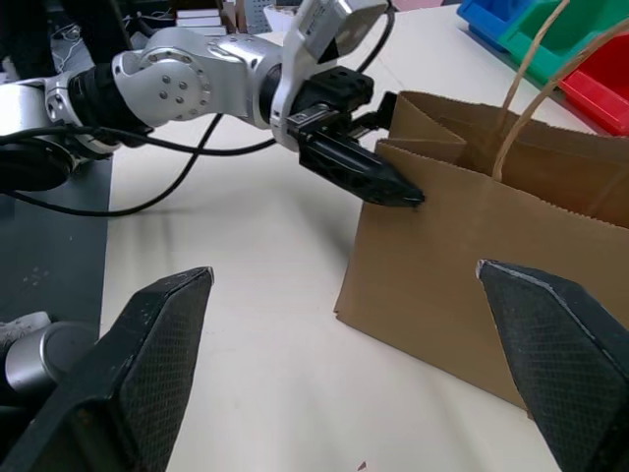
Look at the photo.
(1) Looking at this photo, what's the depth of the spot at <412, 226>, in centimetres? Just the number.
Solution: 22.4
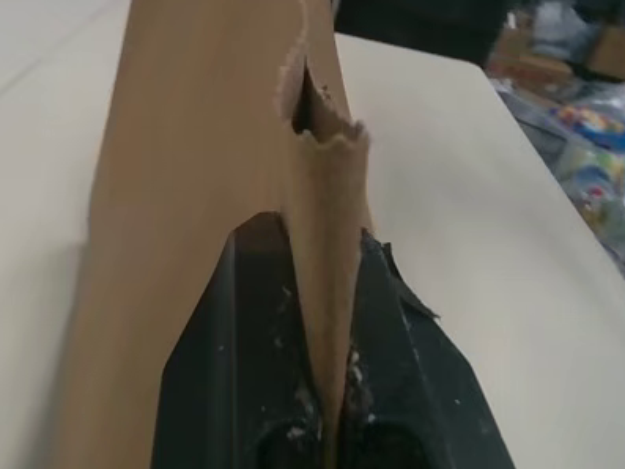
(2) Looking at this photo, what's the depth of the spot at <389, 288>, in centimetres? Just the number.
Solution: 7.2
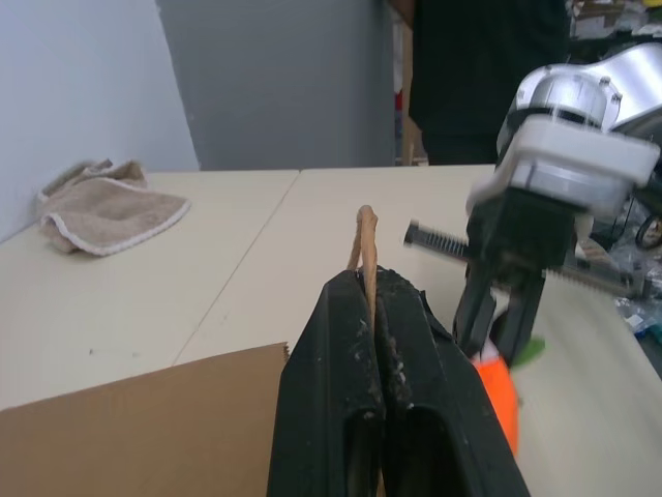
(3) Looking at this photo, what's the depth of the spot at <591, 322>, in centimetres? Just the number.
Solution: 34.8
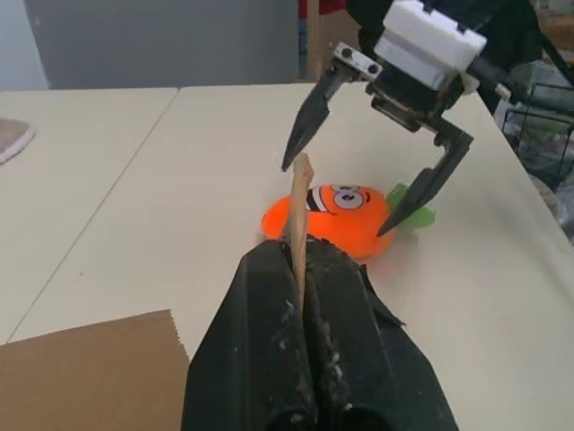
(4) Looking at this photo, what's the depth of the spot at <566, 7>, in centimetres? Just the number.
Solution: 30.6
